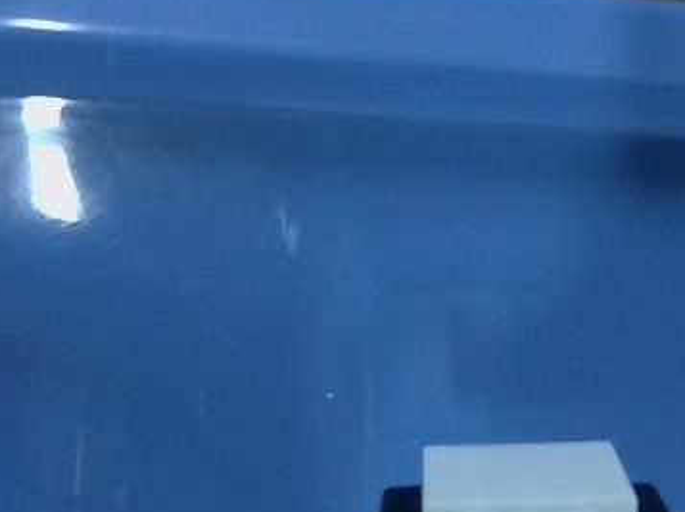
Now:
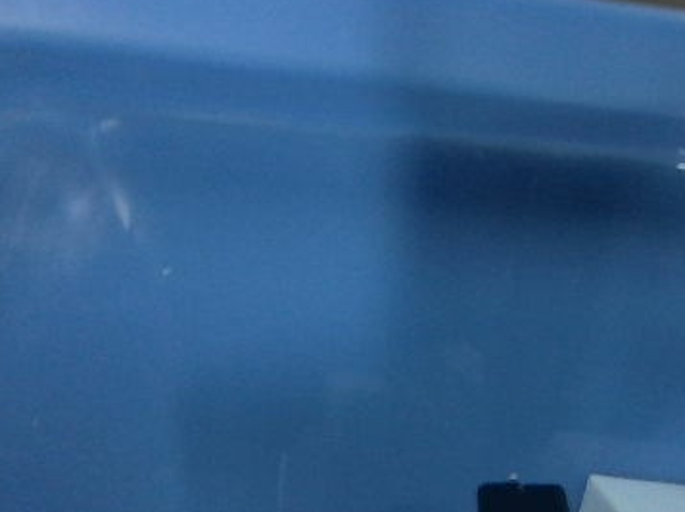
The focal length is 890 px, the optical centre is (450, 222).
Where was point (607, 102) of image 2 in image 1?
[313, 52]
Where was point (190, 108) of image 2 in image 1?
[31, 83]
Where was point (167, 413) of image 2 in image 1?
[37, 332]
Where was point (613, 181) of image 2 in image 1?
[402, 135]
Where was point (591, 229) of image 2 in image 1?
[388, 177]
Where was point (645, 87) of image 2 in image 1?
[344, 38]
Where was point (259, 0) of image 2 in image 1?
out of view
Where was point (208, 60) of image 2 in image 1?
out of view
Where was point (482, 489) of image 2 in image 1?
on the gripper
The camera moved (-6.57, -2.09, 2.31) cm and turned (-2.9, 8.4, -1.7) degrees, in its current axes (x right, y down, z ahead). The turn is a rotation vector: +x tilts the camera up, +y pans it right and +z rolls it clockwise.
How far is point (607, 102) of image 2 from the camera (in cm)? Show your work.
Match in image 1: (313, 52)
Lens distortion: small
Corrected for the turn = (313, 52) rotated by (2.9, -8.4, 1.7) degrees = (179, -8)
Parallax in x = 179 - 607 = -428 px
Pixels from centre = 179 - 450 = -271 px
Depth = (focal length * move right - pixels from centre * move ahead) / parallax = (890 * (-6.57) - (-271) * 2.31) / (-428) = (-5847.3 - (-626.01)) / (-428) = -5221.29 / (-428) = 12.2 cm
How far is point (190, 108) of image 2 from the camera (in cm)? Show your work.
Match in image 1: (31, 83)
Lens distortion: small
Corrected for the turn = (31, 83) rotated by (2.9, -8.4, 1.7) degrees = (-141, 7)
Parallax in x = -141 - 190 = -331 px
Pixels from centre = -141 - 450 = -591 px
Depth = (focal length * move right - pixels from centre * move ahead) / parallax = (890 * (-6.57) - (-591) * 2.31) / (-331) = (-5847.3 - (-1365.21)) / (-331) = -4482.09 / (-331) = 13.5 cm
